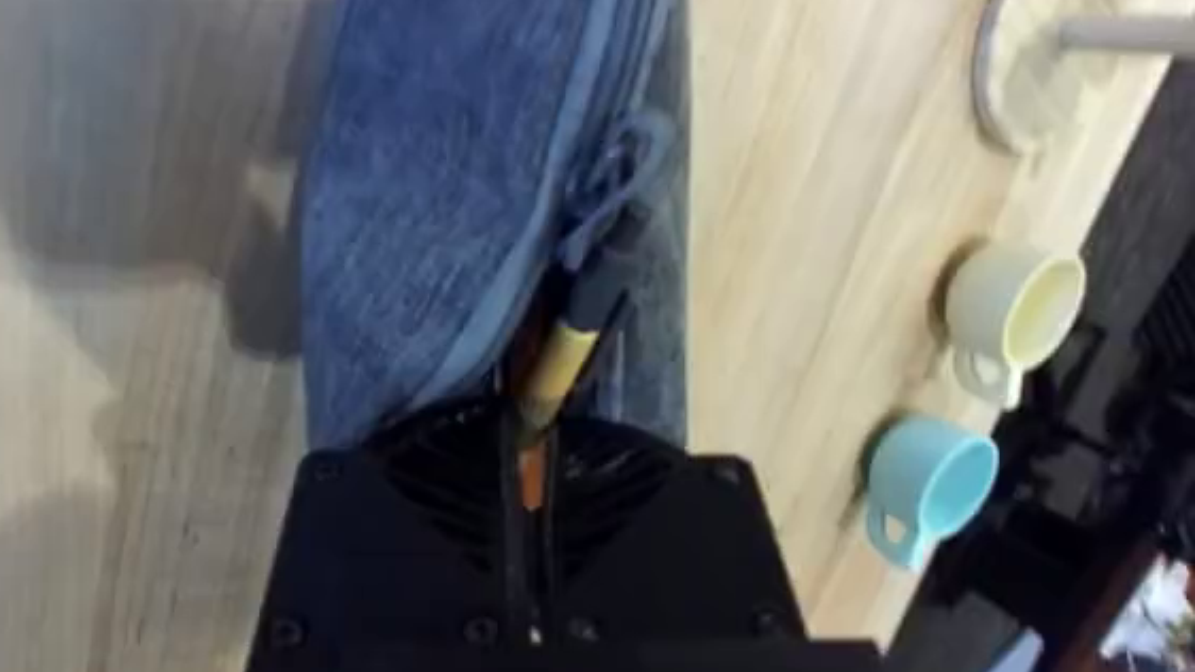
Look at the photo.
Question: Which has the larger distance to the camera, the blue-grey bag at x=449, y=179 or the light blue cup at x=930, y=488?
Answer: the light blue cup

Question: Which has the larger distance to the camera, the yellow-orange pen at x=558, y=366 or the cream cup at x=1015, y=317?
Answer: the cream cup

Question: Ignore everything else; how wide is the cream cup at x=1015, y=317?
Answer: 6.4 cm

